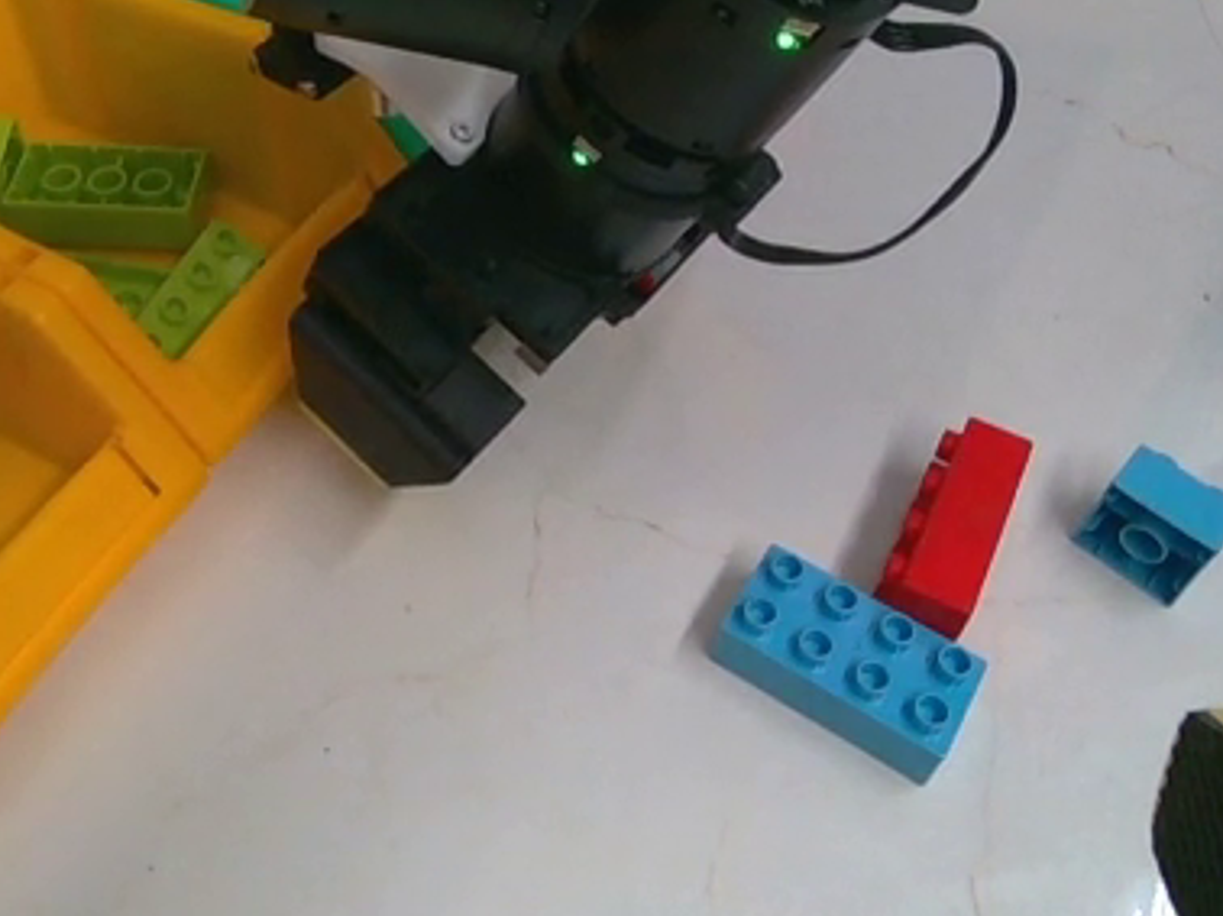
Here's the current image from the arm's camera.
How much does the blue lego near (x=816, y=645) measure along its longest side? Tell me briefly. Roughly 6.1 centimeters.
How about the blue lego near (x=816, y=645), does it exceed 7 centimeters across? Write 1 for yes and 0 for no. 0
